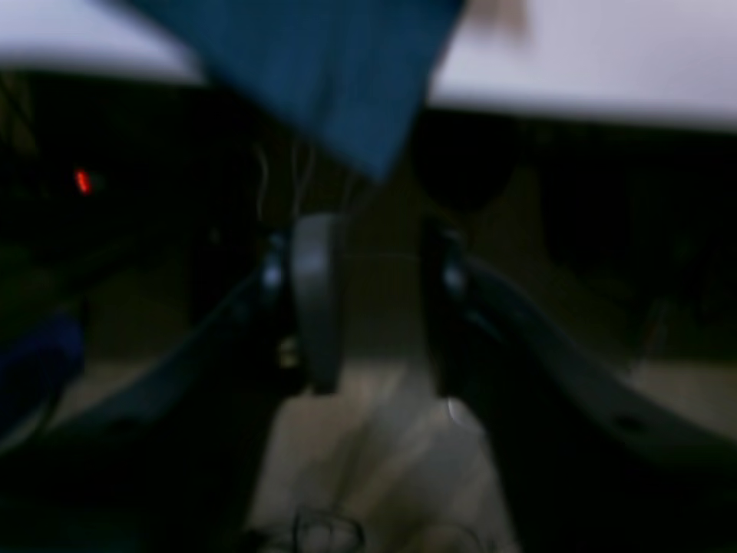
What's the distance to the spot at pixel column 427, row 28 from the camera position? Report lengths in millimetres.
137 millimetres

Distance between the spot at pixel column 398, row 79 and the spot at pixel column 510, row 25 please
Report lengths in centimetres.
4.1 centimetres

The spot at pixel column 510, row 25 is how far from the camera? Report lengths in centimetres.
13.9 centimetres

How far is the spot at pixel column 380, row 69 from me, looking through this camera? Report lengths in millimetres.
140 millimetres

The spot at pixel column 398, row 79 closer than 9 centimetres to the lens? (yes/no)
no

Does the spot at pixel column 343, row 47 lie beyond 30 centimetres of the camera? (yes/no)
no

